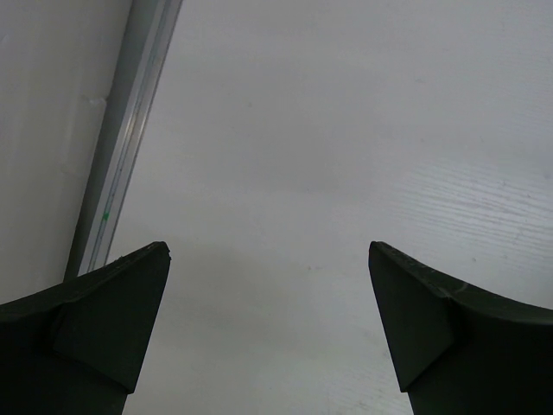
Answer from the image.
depth reading for the spot at pixel (234,214) (mm):
320
distance from camera to the spot at pixel (365,124) (mm):
304
front-most of the spot at pixel (470,352), the spot at pixel (7,211):
spot at pixel (470,352)
the spot at pixel (17,225) camera depth (mm):
338
measured depth of the spot at pixel (488,258) (mm):
279
the spot at pixel (174,14) distance to camera (mm):
353
